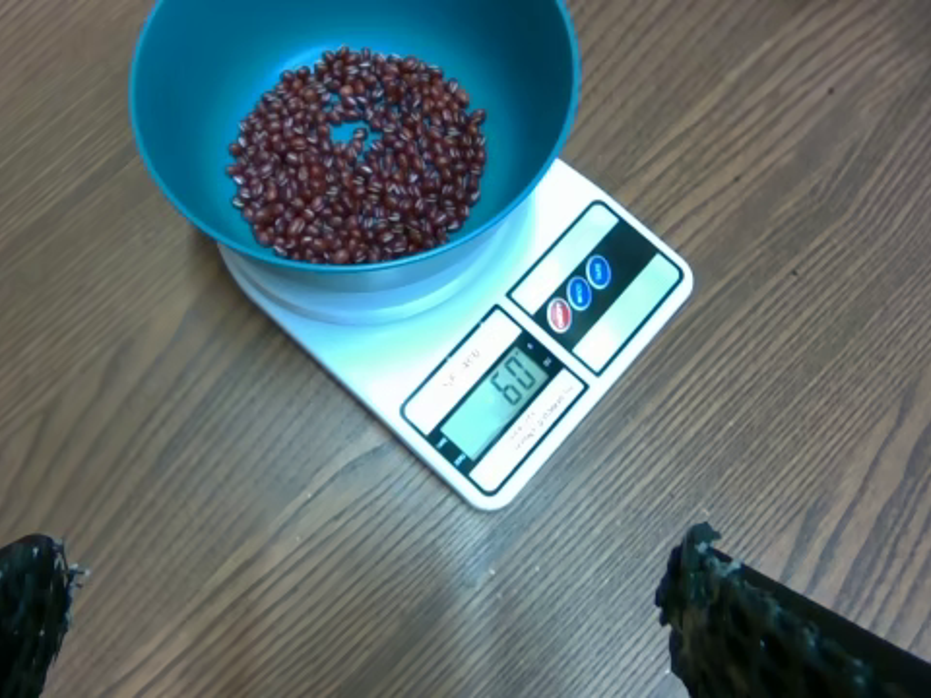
How much farther forward along the gripper's axis is the bowl near (189, 78) than the fingertips? 22.0 centimeters.
How far must I translate sideways so my jaws align with the bowl near (189, 78)? Estimate: 7.9 centimeters to the left.
Is the gripper pointing at the scale near (530, 388) tightly enough, meaning within 5 centimeters? Nope.
Along the direction of approach, how far does the scale near (530, 388) lie ahead of the tips? About 17.2 centimeters along the axis.
up or down in the picture so the gripper points at the bowl near (189, 78) In the picture, up.
